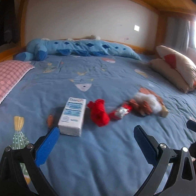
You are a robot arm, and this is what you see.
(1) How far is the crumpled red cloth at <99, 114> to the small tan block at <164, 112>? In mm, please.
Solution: About 250mm.
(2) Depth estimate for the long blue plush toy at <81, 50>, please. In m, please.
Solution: About 0.881m.
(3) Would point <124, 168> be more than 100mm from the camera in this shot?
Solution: Yes.
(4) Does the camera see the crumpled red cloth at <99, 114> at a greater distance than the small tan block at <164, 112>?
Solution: No.
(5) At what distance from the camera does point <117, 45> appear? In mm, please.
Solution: About 953mm.
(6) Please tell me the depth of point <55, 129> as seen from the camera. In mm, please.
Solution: About 99mm.
